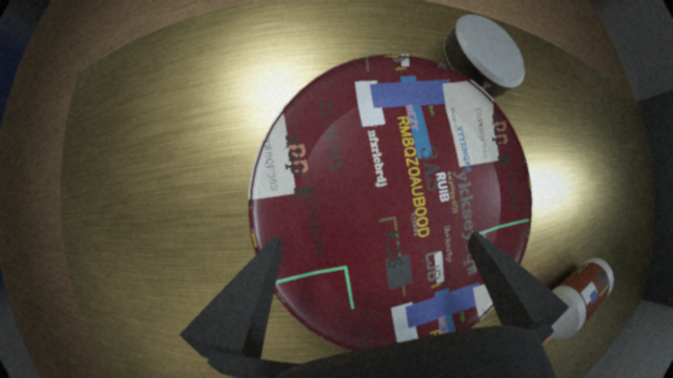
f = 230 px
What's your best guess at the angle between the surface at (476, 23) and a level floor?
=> 0°
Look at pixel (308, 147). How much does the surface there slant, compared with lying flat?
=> 15°
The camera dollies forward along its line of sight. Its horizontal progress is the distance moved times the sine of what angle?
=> 5°
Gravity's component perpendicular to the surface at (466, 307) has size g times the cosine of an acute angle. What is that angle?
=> 21°
